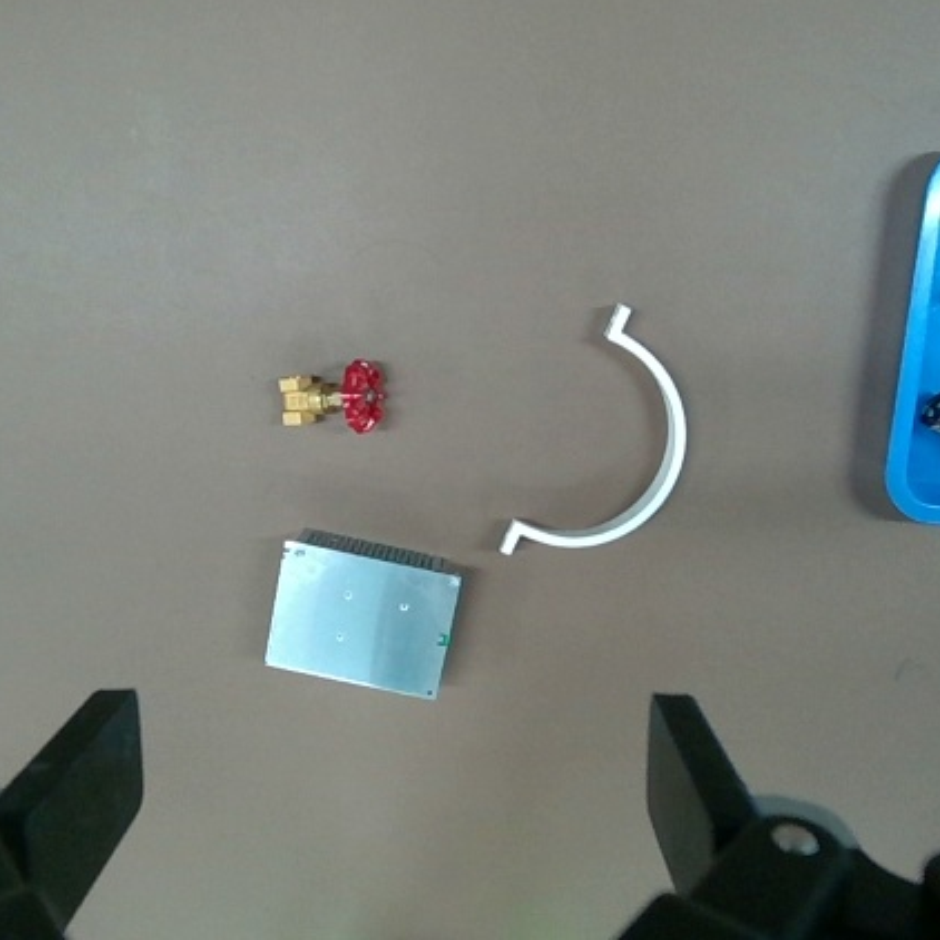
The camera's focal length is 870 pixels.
Pick the red valve as your reference: is the white curved clip to the left or to the right in the frame?
right
I need the image direction: is the white curved clip up or down from the red valve in this shot?
down
Relative to the white curved clip, tell me if the metal box at (364, 611) is right or left in the image.
left
Does the metal box at (364, 611) stay within the width that fits between gripper fingers opened to 300 millimetres? Reply YES or NO.
YES
To place the metal box at (364, 611) at the red valve, would a person move it down or up in the picture?
up
